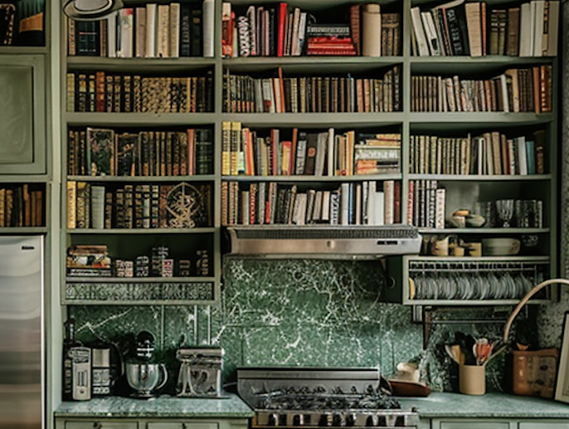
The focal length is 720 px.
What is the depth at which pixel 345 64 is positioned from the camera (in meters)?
4.42

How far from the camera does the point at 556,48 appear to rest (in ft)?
15.1

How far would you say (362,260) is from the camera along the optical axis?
4.62m

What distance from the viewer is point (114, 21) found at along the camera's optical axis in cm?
418

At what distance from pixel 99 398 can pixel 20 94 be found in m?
1.77

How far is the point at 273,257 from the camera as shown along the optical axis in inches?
167

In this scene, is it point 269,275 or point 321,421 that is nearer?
point 321,421

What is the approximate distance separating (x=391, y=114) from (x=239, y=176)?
0.95m

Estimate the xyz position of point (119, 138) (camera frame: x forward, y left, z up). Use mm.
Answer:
(4233, 979, 455)

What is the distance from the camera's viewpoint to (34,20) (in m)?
3.79

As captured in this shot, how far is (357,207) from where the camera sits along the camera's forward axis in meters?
4.39

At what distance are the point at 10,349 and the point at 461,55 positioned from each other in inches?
121

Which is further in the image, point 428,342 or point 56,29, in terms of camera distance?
point 428,342

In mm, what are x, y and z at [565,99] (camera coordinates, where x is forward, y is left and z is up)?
(4586, -1565, 640)

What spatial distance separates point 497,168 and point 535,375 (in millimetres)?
1248

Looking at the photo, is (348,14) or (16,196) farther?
(348,14)

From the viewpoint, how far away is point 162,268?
415 cm

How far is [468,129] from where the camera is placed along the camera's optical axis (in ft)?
15.5

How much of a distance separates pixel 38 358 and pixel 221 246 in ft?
4.07

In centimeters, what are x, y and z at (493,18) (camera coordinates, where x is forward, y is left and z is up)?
(460, -117, 112)

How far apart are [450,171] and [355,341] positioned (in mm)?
1158
